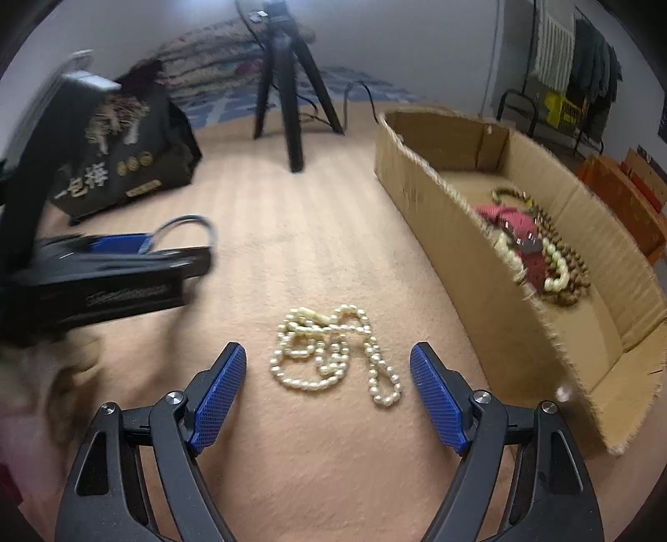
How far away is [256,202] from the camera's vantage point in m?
0.207

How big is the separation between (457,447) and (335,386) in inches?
2.59

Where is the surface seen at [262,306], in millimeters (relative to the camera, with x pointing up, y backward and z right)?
(-17, -142, -37)

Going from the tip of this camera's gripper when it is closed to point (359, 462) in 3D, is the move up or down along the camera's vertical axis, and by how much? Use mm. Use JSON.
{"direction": "down", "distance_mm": 46}

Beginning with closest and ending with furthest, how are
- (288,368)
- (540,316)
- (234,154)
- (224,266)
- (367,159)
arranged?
(540,316) → (288,368) → (224,266) → (367,159) → (234,154)

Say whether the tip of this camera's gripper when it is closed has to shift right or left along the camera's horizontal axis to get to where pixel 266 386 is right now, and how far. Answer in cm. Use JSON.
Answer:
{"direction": "left", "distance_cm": 3.1}

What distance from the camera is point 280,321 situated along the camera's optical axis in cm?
13.7

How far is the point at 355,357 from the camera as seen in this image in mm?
123

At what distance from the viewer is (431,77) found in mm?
1213

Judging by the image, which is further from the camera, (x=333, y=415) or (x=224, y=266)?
(x=224, y=266)

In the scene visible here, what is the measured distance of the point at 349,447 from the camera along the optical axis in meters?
0.096

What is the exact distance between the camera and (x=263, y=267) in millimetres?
161

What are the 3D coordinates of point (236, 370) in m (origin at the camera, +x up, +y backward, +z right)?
(-0.042, -0.103, -0.041)

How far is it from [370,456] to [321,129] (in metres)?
0.366

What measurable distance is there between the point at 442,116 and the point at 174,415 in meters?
0.278

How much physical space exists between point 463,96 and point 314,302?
80.31 inches

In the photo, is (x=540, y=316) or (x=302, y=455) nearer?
(x=540, y=316)

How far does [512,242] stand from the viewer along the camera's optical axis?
0.310ft

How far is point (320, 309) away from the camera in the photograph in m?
0.140

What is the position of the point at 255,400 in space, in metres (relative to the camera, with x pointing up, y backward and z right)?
(-0.059, -0.109, -0.035)

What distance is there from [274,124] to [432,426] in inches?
16.34

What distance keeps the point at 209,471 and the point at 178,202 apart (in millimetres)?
230

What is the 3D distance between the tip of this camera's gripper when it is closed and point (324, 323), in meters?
0.013

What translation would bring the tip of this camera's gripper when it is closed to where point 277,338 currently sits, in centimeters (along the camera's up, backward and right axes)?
(0.4, 0.0, -2.7)

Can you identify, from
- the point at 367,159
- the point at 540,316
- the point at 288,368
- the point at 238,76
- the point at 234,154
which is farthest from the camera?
the point at 238,76

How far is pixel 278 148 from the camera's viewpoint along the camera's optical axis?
28.1 centimetres

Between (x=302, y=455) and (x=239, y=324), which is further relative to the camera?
(x=239, y=324)
